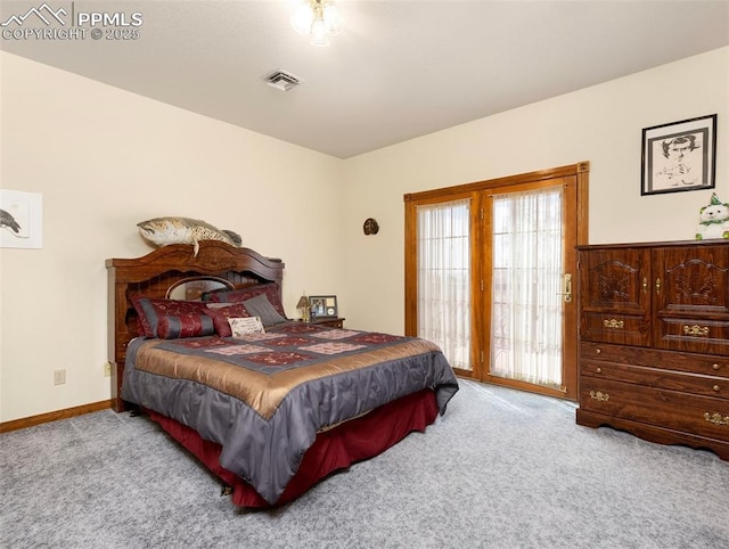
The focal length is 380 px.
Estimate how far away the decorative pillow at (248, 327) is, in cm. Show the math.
Endpoints: (229, 328), (263, 326)
Real size ~ 29.2 cm
Size in the image = sqrt((263 - 229)**2 + (328 - 326)**2) = 34 px
Depth = focal length * real size / size in the image = 380 * 29.2 / 34 = 326.4 cm
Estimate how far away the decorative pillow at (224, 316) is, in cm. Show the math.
Endpoints: (206, 314), (249, 314)
Real size ~ 36.9 cm
Size in the image = 249 - 206 = 43 px
Depth = focal length * real size / size in the image = 380 * 36.9 / 43 = 326.1 cm
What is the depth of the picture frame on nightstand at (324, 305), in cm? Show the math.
Endpoints: (309, 306), (337, 306)
Real size ~ 34.8 cm
Size in the image = 337 - 309 = 28 px
Depth = focal length * real size / size in the image = 380 * 34.8 / 28 = 472.3 cm
